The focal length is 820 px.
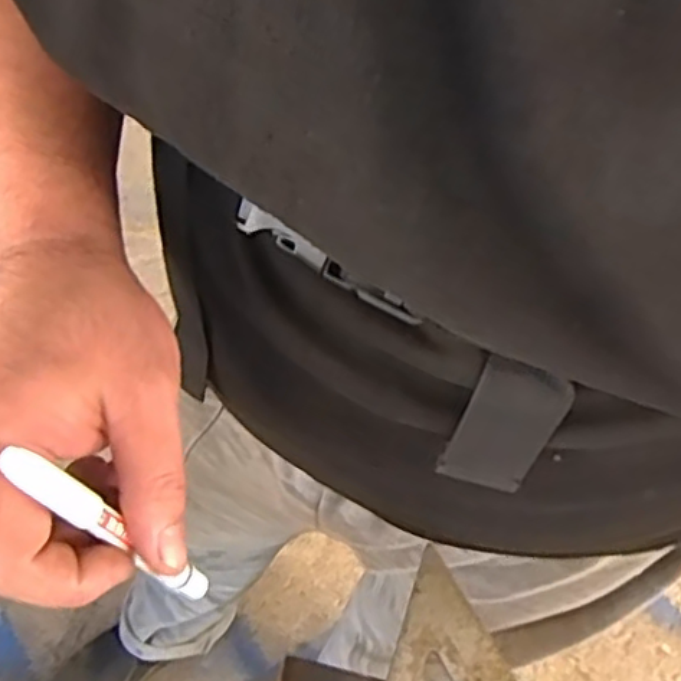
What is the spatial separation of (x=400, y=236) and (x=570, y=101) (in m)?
0.055

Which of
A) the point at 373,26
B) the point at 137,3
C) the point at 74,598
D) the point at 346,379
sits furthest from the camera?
the point at 346,379

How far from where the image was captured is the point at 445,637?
0.366 m

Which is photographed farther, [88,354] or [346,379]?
[346,379]

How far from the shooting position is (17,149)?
307 mm

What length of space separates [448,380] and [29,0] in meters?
0.196

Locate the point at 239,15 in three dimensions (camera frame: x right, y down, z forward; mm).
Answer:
(-26, -84, 212)

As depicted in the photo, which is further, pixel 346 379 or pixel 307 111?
pixel 346 379

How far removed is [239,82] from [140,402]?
117 millimetres

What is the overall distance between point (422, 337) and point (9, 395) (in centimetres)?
14.4

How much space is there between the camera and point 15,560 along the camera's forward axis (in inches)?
9.91

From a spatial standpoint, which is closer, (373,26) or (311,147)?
(373,26)

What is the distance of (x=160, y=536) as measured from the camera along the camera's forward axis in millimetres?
285

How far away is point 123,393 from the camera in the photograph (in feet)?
0.920

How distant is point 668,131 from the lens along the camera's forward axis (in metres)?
0.205

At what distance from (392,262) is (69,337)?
0.381ft

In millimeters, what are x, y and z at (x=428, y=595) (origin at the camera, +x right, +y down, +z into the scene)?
(39, 116, 376)

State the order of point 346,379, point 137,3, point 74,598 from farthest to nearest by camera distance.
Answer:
point 346,379
point 74,598
point 137,3

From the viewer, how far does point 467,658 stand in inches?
14.24

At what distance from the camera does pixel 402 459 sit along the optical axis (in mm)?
352

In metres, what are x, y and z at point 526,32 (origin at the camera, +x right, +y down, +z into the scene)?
(0.045, -0.075, 0.210)

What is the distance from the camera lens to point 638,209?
218 mm
